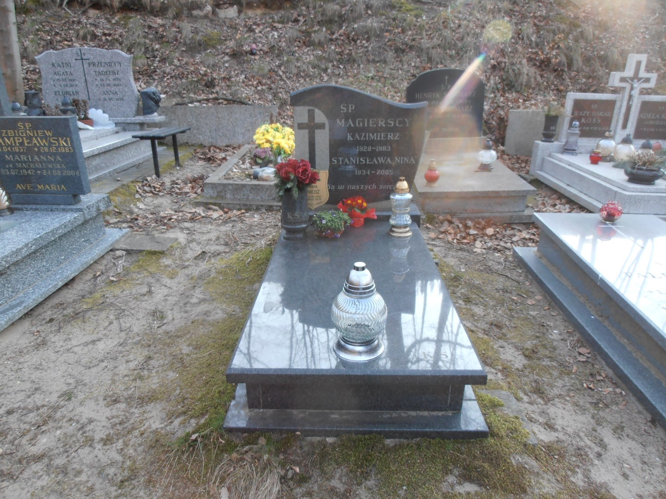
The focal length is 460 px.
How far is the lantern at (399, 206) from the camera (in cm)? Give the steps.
Opposite edges: (401, 177), (400, 236)
True size ≈ 37.0 cm
Size in pixels = √((401 - 400)² + (236 - 177)²) = 59 px
Distance from the camera = focal length · true size / size in pixels = 460 · 37.0 / 59 = 288.5 cm
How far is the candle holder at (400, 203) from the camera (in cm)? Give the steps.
Opposite edges: (400, 177), (400, 237)
True size ≈ 37.0 cm
Size in pixels = 237 - 177 = 60 px
Distance from the camera = focal length · true size / size in pixels = 460 · 37.0 / 60 = 283.7 cm
